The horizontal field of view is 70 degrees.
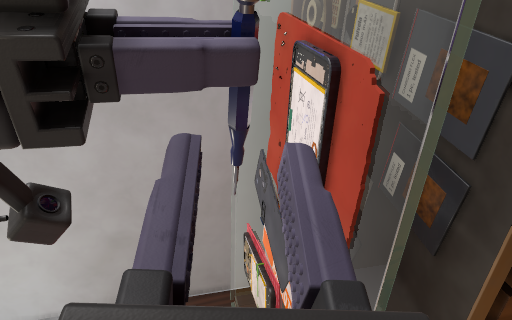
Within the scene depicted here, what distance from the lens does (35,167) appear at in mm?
1668

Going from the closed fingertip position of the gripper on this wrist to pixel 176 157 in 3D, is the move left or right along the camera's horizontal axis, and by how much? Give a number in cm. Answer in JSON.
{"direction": "left", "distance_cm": 1.9}

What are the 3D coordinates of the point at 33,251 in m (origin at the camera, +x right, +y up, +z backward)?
(-1.134, -0.466, -1.875)

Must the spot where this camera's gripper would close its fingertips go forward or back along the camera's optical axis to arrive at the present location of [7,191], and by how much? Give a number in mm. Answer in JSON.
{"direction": "forward", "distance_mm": 44}

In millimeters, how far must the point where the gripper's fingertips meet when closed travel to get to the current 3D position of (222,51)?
40

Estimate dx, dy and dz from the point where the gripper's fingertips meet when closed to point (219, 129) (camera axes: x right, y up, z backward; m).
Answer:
(-0.173, 0.147, -1.661)

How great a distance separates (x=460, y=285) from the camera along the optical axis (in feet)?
0.947

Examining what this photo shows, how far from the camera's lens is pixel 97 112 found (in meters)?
1.615

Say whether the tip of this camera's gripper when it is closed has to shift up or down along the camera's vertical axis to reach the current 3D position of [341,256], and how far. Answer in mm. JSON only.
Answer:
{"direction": "down", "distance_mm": 26}

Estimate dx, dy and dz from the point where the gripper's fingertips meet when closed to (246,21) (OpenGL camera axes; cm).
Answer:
(0.2, 5.2, -1.2)

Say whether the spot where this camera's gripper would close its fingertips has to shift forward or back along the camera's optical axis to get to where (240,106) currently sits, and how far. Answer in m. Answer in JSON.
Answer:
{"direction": "forward", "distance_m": 0.035}

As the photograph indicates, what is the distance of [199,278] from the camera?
7.335ft

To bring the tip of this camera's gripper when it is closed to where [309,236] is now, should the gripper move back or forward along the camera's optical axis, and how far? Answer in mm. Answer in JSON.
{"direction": "back", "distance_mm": 34}

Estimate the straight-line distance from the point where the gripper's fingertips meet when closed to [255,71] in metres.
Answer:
0.037

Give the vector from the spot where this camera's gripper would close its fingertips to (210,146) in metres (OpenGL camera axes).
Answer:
(-0.220, 0.066, -1.694)

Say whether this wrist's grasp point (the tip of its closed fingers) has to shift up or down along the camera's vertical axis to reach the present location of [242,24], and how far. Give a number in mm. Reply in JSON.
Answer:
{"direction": "up", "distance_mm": 51}

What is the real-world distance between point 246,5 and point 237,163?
77 millimetres

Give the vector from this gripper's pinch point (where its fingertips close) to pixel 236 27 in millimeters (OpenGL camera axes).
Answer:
(-2, 51, -15)
